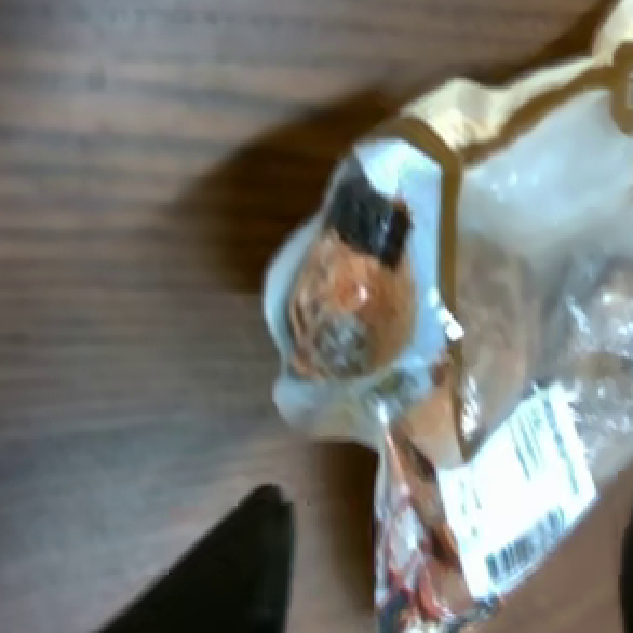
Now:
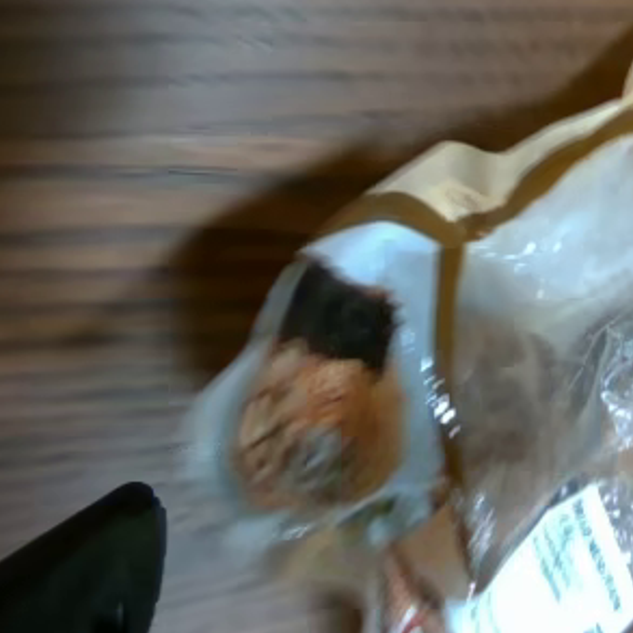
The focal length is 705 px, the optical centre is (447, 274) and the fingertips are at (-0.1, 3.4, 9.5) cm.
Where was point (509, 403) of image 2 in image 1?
[497, 301]
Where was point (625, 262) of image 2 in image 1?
[588, 199]
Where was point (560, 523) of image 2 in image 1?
[531, 414]
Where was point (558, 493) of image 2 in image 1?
[530, 388]
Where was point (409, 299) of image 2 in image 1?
[420, 208]
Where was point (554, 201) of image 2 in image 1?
[535, 140]
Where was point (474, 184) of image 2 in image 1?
[474, 116]
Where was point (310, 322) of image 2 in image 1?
[345, 217]
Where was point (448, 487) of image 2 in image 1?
[447, 365]
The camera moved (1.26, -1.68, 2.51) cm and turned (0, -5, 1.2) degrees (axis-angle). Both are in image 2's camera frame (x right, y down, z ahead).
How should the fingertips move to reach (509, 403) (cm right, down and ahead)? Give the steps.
In image 1: (497, 301)
Lens distortion: small
With the camera's turn undone = (497, 301) rotated by (0, 5, -1.2) degrees = (560, 300)
Parallax in y = 300 − 403 = -103 px
Pixels from centre = 300 − 274 = 26 px
Depth = (focal length × move down − pixels from centre × move ahead) / parallax = (705 × (-1.68) − 26 × 2.51) / (-103) = (-1184.4 − 65.26) / (-103) = -1249.66 / (-103) = 12.1 cm
Right of the camera = (x − centre x) × depth / focal length = (509 − 447) × 12.1 / 705 = 1.1 cm
Down from the camera = (y − centre y) × depth / focal length = (403 − 274) × 12.1 / 705 = 2.2 cm
Offset = (right, down, depth) − fingertips = (1.1, 2.2, 12.1) − (-0.1, 3.4, 9.5) = (1.2, -1.2, 2.6) cm
Would closing now pinch that exact spot? no
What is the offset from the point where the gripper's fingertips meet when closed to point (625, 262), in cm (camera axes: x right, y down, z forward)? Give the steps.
In image 1: (588, 199)
Lens distortion: small
With the camera's turn undone = (588, 199) rotated by (0, 5, -1.2) degrees = (652, 194)
Parallax in y = 194 − 262 = -68 px
Pixels from centre = 194 − 274 = -80 px
Depth = (focal length × move down − pixels from centre × move ahead) / parallax = (705 × (-1.68) − (-80) × 2.51) / (-68) = (-1184.4 − (-200.8)) / (-68) = -983.6 / (-68) = 14.5 cm
Right of the camera = (x − centre x) × depth / focal length = (625 − 447) × 14.5 / 705 = 3.7 cm
Down from the camera = (y − centre y) × depth / focal length = (262 − 274) × 14.5 / 705 = -0.2 cm
Offset = (right, down, depth) − fingertips = (3.7, -0.2, 14.5) − (-0.1, 3.4, 9.5) = (3.8, -3.6, 5.0) cm
Would closing now pinch that exact spot? no
